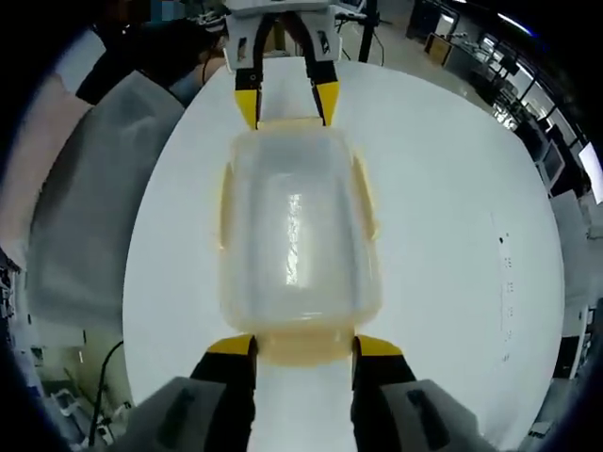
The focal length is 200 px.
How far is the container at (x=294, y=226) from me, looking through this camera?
Its depth is about 190 millimetres.

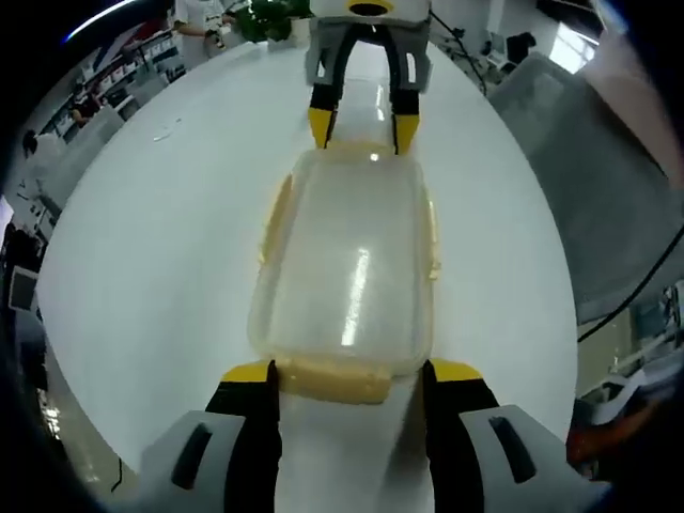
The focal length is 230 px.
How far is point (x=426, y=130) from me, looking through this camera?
Its depth is about 226 millimetres.

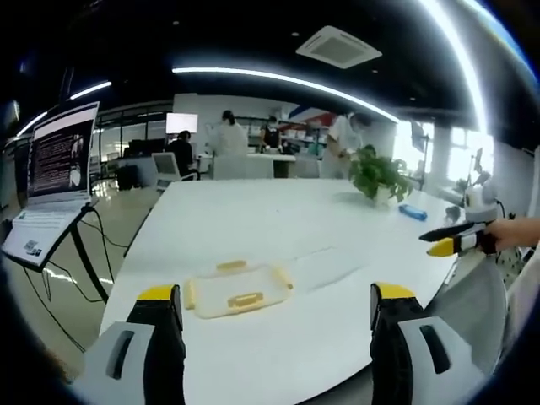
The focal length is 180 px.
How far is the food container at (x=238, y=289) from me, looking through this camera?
Its depth is about 308 millimetres.

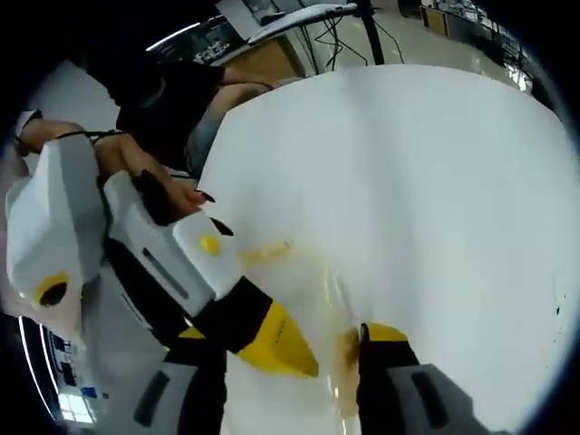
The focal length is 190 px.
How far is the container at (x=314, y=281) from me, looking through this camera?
Its depth is about 184 millimetres.

